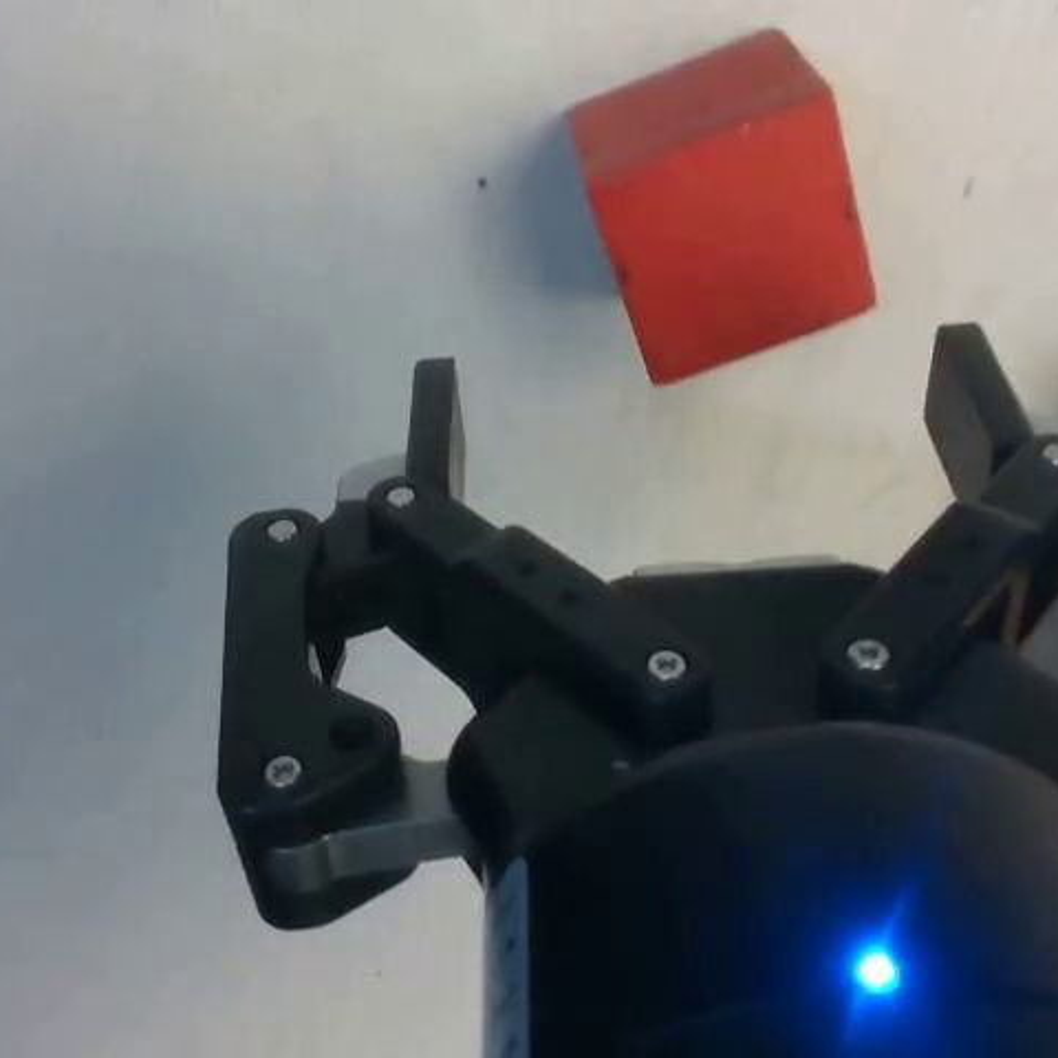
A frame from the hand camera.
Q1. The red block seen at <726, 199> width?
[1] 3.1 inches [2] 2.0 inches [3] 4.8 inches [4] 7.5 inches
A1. 2

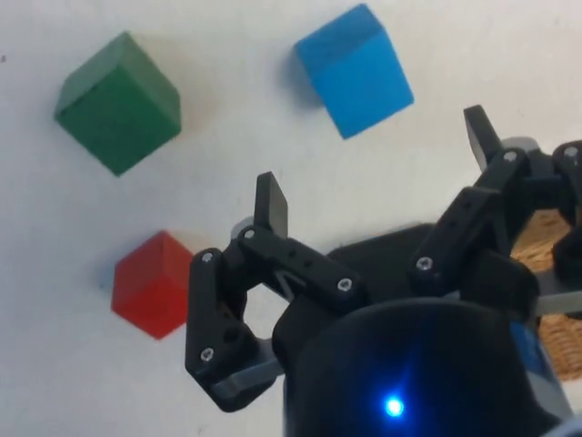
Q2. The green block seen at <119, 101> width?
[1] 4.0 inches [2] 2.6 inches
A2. 2

